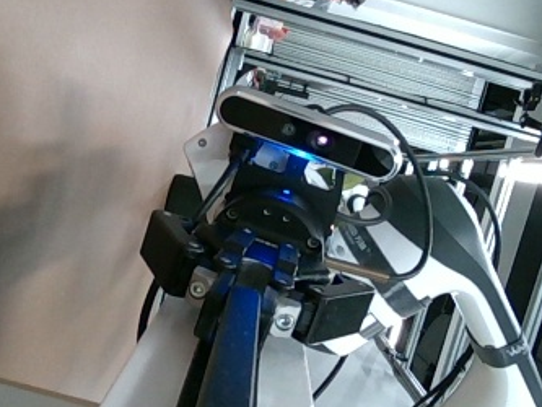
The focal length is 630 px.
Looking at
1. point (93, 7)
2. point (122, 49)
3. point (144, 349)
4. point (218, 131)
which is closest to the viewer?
point (144, 349)

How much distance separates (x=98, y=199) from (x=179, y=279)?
0.367 meters

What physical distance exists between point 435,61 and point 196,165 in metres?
1.096

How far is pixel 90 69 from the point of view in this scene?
19.67 inches

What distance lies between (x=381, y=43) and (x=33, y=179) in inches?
42.41

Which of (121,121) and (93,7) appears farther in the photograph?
(121,121)

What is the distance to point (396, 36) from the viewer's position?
1370 millimetres

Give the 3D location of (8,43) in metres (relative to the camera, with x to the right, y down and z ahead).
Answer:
(-0.143, -0.088, 0.342)

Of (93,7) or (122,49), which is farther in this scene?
(122,49)

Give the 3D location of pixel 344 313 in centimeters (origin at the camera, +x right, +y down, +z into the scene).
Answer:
(3.9, 5.9, 33.9)

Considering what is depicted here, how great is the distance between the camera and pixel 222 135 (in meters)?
0.404

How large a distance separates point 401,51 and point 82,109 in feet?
3.299

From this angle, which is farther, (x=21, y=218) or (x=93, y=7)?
(x=93, y=7)

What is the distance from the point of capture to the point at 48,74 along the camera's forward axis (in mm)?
412

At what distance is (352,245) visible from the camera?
574 mm

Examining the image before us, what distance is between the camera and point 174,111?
3.294ft

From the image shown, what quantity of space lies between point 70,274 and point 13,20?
1.045 ft

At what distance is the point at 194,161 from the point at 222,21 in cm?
101.4

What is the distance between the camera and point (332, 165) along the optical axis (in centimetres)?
35.8

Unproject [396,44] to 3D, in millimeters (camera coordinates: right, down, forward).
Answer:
(269, -341, 1376)

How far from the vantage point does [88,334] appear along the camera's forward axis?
30.48 inches

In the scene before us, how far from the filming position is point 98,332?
0.836 meters

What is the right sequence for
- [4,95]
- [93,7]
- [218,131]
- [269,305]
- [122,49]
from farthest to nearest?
[122,49] → [93,7] → [218,131] → [4,95] → [269,305]
